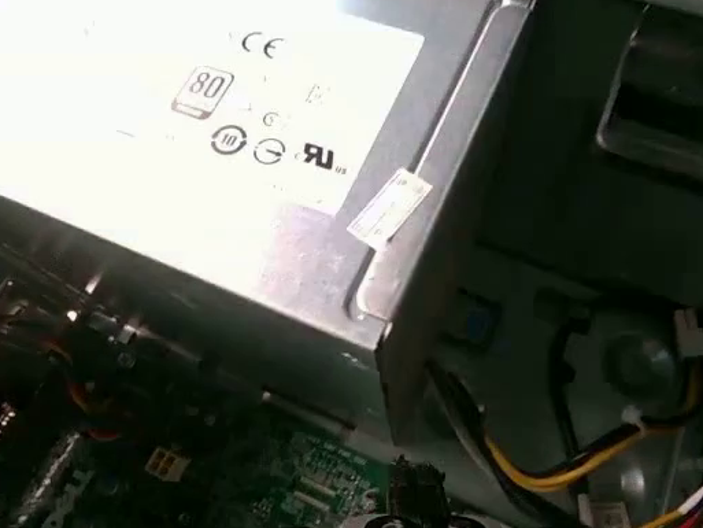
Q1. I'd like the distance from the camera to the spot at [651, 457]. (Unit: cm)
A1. 20.9 cm from the camera.

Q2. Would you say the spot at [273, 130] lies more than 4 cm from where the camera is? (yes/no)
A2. Yes

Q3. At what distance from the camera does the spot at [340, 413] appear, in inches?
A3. 8.1 in, roughly.

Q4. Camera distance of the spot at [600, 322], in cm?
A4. Around 23.2 cm.

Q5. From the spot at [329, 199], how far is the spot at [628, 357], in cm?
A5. I'd say 18.7 cm.

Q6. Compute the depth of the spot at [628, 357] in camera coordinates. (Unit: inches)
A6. Maybe 8.9 in.

